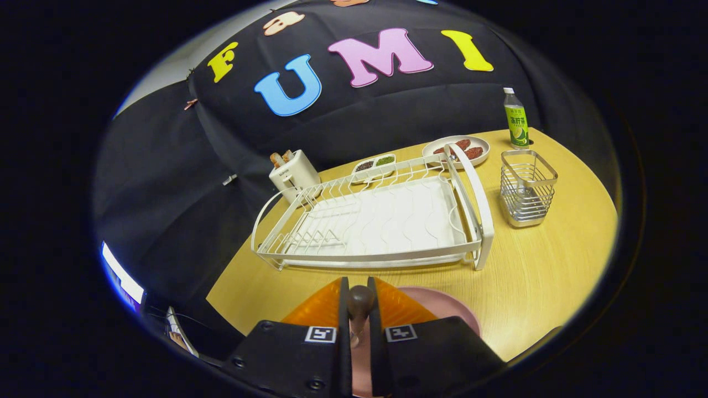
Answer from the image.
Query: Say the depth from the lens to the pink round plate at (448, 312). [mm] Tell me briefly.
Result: About 154mm from the camera.
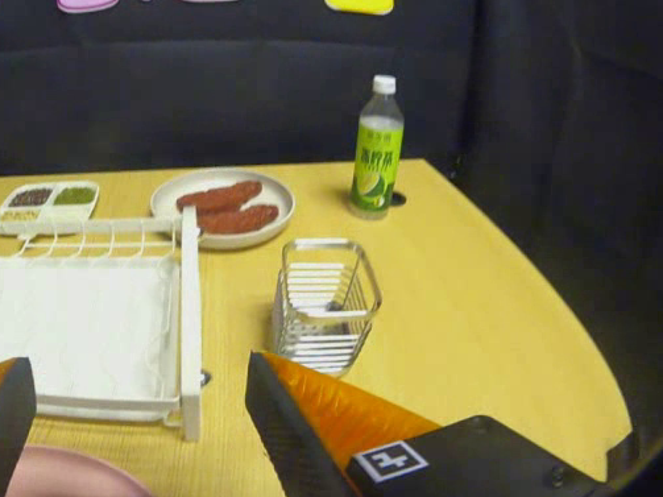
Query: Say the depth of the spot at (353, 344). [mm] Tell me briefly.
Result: About 348mm from the camera.
